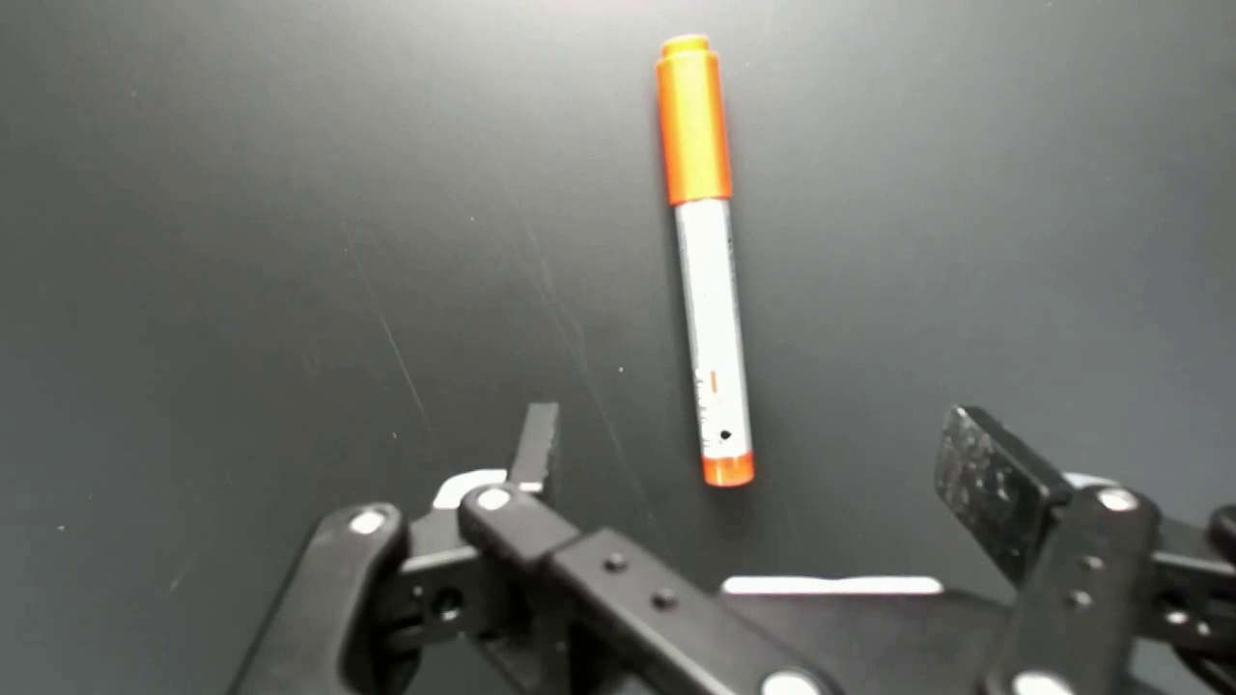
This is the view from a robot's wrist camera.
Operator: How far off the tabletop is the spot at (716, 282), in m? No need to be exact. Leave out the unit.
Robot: 0.02
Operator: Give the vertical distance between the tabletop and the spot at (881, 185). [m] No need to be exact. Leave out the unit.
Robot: 0.00
